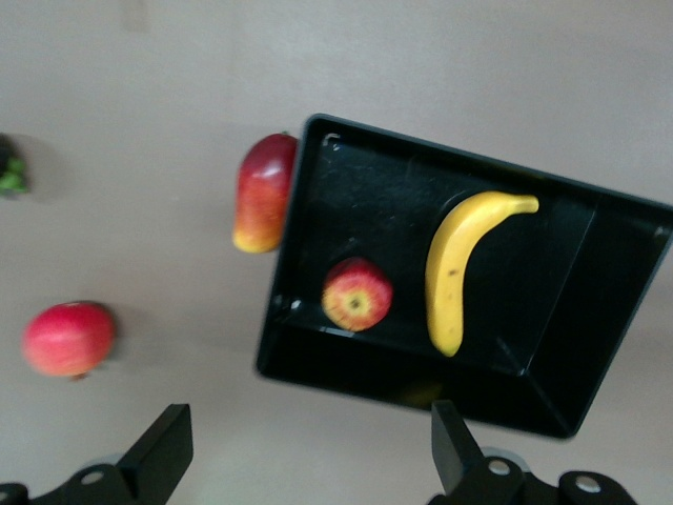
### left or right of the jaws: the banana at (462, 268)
Right.

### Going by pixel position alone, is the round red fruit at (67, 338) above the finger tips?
Yes.

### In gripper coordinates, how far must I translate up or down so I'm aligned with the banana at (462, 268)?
Up by 2.8 cm.

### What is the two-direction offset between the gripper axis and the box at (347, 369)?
Right by 1.8 cm, down by 7.5 cm.

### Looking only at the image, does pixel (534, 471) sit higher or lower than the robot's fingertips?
Lower.

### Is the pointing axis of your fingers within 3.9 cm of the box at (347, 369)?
No.

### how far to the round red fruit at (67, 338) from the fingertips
36.3 cm.

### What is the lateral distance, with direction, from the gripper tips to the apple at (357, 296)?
Right by 2.6 cm.

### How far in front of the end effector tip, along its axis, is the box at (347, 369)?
24.8 cm.

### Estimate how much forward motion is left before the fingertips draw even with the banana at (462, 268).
25.6 cm.

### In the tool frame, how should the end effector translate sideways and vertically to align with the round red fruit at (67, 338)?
Left by 26.7 cm, down by 4.2 cm.

